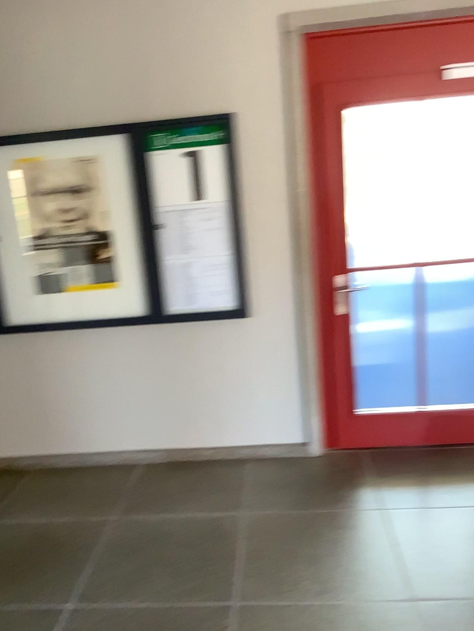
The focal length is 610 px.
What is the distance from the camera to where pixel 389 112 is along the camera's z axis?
333 centimetres

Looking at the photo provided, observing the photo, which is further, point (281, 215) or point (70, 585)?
point (281, 215)

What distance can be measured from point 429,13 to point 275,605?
2.93 metres

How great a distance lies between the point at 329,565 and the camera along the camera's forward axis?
8.42ft

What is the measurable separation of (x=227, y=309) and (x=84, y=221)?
976 millimetres

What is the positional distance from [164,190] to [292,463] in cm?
175

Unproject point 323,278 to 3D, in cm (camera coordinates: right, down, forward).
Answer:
(50, -21, 350)

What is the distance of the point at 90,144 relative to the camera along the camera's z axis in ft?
11.3

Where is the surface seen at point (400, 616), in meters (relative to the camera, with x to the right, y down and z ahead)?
(0.60, 1.11, 2.23)

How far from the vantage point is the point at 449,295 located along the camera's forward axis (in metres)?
3.46

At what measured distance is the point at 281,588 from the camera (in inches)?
96.0

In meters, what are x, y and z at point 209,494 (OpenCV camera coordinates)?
(-0.15, 0.97, 3.27)

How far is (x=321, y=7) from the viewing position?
10.4ft

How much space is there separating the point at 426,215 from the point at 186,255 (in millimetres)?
1361

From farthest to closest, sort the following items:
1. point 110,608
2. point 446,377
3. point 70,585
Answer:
point 446,377
point 70,585
point 110,608

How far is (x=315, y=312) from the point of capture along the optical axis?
3515 mm

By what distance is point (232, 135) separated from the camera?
3.36m

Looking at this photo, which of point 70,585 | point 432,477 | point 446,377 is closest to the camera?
point 70,585

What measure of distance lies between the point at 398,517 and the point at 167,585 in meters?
1.14

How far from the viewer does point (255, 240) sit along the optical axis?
3.48 m

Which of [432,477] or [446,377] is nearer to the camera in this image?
[432,477]

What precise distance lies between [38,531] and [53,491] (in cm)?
44

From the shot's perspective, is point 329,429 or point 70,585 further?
point 329,429
